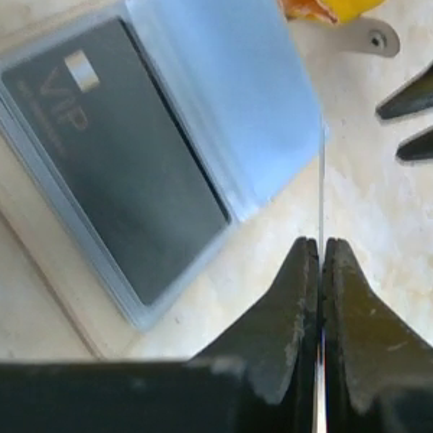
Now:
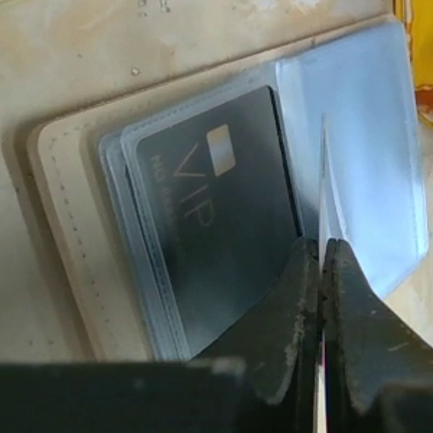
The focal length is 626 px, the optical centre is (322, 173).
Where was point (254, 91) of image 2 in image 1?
[105, 23]
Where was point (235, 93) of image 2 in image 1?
[87, 26]
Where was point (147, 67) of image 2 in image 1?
[9, 22]
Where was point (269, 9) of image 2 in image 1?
out of view
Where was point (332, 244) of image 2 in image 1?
on the gripper
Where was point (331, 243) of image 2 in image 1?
on the gripper
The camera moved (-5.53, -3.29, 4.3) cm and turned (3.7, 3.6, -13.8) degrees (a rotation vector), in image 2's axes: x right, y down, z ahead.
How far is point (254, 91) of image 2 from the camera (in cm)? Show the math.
Same point in image 1: (105, 23)
Lens distortion: small
With the camera's turn undone = (105, 23) rotated by (-3.7, -3.6, 13.8) degrees = (102, 10)
Shift in x = 102 - 254 = -152 px
Pixels from centre = 102 - 322 = -220 px
Depth = (focal length × move right - pixels from centre × move ahead) / shift = (626 × (-5.53) - (-220) × 4.3) / (-152) = (-3461.78 - (-946)) / (-152) = -2515.78 / (-152) = 16.6 cm
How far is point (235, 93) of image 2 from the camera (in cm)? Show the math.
Same point in image 1: (87, 26)
Lens distortion: small
With the camera's turn undone = (87, 26) rotated by (-3.7, -3.6, 13.8) degrees = (83, 8)
Shift in x = 83 - 235 = -152 px
Pixels from centre = 83 - 322 = -239 px
Depth = (focal length × move right - pixels from centre × move ahead) / shift = (626 × (-5.53) - (-239) × 4.3) / (-152) = (-3461.78 - (-1027.7)) / (-152) = -2434.08 / (-152) = 16.0 cm
